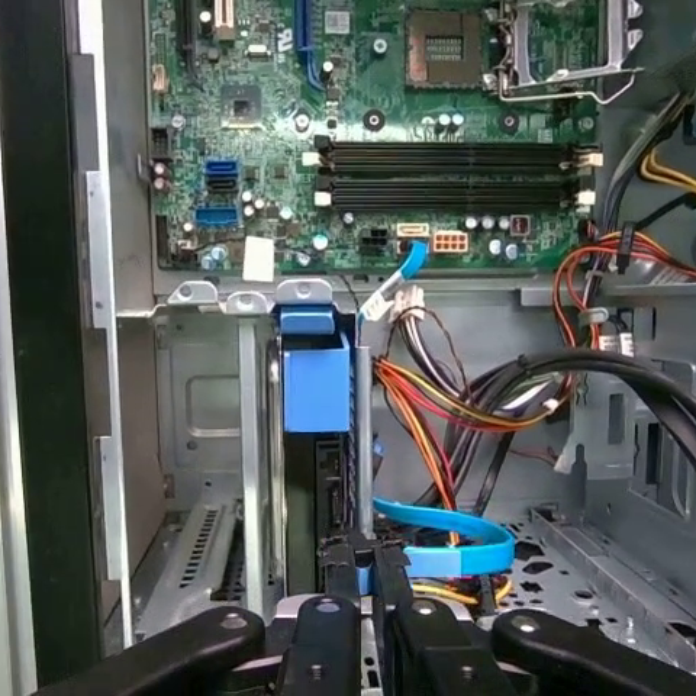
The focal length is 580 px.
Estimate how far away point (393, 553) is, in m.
0.15
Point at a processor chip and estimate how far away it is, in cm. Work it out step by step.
Location: (444, 39)
Edges: (406, 49), (480, 49)
Size in the image = 480 - 406 = 74 px
True size ≈ 4.0 cm
Distance from the camera = focal length × true size / size in the image = 580 × 4.0 / 74 = 31.4 cm
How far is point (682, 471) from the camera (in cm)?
30.8
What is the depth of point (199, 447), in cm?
33.3
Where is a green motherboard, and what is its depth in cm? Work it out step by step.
Location: (286, 102)
Edges: (151, 136), (595, 136)
Size in the image = 595 - 151 = 444 px
True size ≈ 24.0 cm
Distance from the camera = focal length × true size / size in the image = 580 × 24.0 / 444 = 31.4 cm
